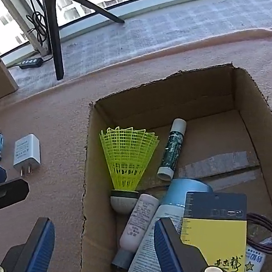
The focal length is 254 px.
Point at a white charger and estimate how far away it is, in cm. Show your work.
Position in the image: (27, 153)
Opposite edges: (27, 135), (27, 174)
Size in the image = 174 - 135 = 39 px
True size ~ 5.6 cm
Depth = focal length * true size / size in the image = 254 * 5.6 / 39 = 36.5 cm
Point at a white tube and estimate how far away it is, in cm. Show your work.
Position in the image: (139, 223)
Opposite edges: (116, 267), (151, 195)
Size in the image = sqrt((151 - 116)**2 + (267 - 195)**2) = 80 px
True size ~ 7.4 cm
Depth = focal length * true size / size in the image = 254 * 7.4 / 80 = 23.5 cm
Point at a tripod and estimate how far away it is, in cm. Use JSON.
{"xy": [53, 9], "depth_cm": 39.4}
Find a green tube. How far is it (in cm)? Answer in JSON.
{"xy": [172, 149], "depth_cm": 25.5}
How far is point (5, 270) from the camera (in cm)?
7.7
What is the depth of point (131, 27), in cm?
47.0
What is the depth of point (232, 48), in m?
0.326
